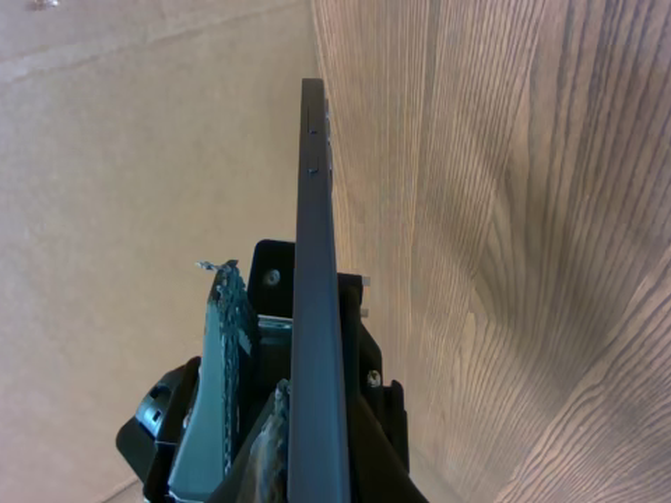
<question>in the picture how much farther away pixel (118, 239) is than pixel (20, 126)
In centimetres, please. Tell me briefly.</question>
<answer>Estimated 11.2cm.</answer>
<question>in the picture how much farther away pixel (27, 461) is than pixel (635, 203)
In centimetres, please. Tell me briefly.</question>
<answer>Estimated 30.1cm.</answer>
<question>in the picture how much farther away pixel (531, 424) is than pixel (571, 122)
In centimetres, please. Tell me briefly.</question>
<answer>Estimated 20.8cm.</answer>
